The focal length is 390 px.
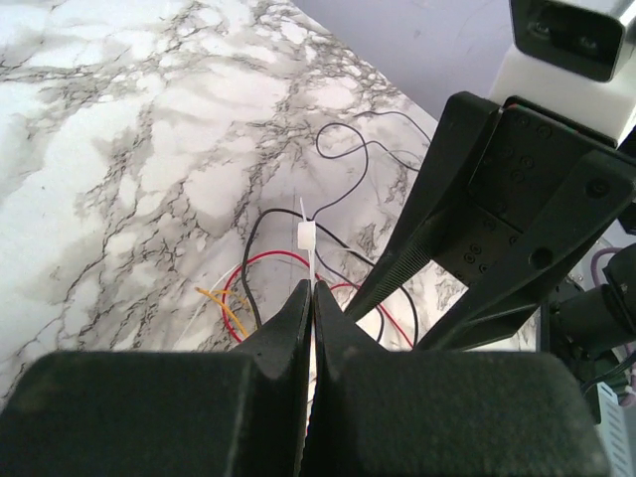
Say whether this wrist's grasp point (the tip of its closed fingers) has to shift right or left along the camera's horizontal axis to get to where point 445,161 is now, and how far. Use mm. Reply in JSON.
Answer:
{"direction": "right", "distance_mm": 66}

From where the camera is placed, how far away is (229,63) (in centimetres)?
41.5

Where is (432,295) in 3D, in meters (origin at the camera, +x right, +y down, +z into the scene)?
(0.109, 0.053, 0.367)

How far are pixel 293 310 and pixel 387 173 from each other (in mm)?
357

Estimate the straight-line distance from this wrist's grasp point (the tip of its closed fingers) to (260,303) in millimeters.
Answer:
132

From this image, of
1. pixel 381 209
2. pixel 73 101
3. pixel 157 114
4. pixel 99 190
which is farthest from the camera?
pixel 381 209

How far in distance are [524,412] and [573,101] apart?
17.5cm

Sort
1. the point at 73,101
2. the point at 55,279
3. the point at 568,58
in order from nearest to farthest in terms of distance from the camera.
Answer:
the point at 568,58 → the point at 55,279 → the point at 73,101

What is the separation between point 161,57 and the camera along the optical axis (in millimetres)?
368

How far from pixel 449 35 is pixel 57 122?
1.822 ft

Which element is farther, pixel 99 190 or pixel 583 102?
pixel 99 190

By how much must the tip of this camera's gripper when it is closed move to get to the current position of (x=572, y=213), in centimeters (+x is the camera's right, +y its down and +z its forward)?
(10.6, -2.8, 0.1)

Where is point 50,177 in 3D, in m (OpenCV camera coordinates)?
(-0.174, -0.041, 0.250)

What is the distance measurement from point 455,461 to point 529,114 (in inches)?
6.88

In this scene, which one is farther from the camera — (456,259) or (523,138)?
(456,259)

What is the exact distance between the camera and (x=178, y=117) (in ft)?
1.099

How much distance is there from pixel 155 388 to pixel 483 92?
0.697 metres

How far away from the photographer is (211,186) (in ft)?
1.020

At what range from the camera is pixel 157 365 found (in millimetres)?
34

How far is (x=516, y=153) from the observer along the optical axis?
0.579 ft

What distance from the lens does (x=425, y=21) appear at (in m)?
0.596

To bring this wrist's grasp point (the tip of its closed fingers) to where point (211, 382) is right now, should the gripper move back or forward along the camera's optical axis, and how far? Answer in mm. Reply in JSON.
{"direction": "back", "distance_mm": 117}

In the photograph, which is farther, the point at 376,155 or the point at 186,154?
the point at 376,155

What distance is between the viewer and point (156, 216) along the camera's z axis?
27.3 centimetres

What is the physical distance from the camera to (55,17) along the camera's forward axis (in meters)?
0.330

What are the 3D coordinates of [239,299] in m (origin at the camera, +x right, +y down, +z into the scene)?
(-0.054, 0.041, 0.269)

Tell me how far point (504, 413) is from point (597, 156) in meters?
0.154
